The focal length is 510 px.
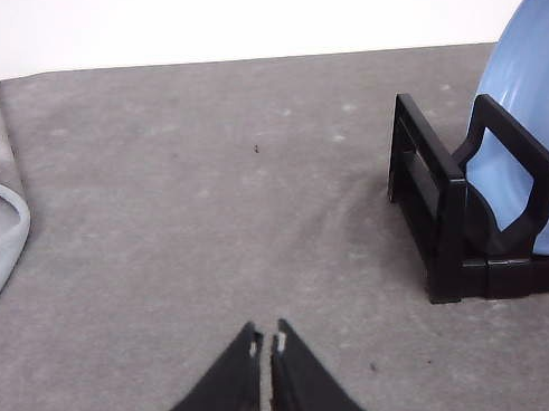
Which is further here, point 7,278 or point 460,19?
point 460,19

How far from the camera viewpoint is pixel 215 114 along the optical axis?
54.5 cm

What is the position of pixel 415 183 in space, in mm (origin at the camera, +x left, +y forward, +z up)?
(-88, 319, 14)

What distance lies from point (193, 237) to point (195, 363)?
113mm

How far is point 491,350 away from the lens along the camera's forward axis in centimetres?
25.6

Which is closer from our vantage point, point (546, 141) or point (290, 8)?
point (546, 141)

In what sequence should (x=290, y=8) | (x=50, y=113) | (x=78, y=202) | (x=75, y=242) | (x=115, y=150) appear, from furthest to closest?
(x=290, y=8)
(x=50, y=113)
(x=115, y=150)
(x=78, y=202)
(x=75, y=242)

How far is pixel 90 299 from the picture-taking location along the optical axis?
0.308 m

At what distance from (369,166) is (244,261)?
15.4 centimetres

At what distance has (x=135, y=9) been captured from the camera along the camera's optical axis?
670 mm

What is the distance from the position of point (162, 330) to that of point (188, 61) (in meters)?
0.505

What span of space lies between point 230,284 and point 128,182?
0.553ft

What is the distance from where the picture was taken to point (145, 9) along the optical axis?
2.198 ft

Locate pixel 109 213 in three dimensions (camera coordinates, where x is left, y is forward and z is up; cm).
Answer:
(12.8, 39.0, -0.6)

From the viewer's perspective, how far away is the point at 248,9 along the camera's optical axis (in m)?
0.671

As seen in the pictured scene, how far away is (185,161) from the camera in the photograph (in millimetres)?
457

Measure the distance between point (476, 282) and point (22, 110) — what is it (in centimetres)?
53.9

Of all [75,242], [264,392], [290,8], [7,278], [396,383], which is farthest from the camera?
[290,8]

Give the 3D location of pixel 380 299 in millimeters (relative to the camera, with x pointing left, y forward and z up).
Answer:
(-61, 292, -54)

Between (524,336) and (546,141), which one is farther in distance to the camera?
(546,141)

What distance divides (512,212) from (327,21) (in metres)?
0.444

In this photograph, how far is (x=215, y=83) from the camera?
2.073 ft

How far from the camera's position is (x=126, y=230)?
1.208 ft
